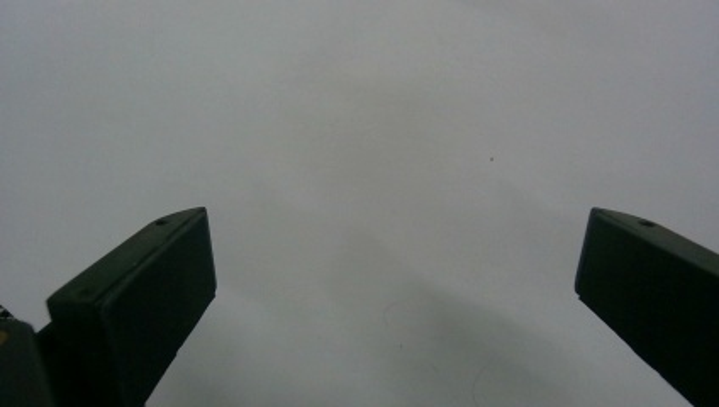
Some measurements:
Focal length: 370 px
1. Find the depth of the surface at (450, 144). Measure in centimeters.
17.1 cm.
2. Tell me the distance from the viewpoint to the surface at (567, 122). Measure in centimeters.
17.6 cm.
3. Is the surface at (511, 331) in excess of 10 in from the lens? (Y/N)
N.
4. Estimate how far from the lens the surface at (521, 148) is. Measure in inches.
6.7 in.
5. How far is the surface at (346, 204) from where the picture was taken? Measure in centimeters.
15.9 cm.
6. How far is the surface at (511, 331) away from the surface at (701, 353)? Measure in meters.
0.077 m.
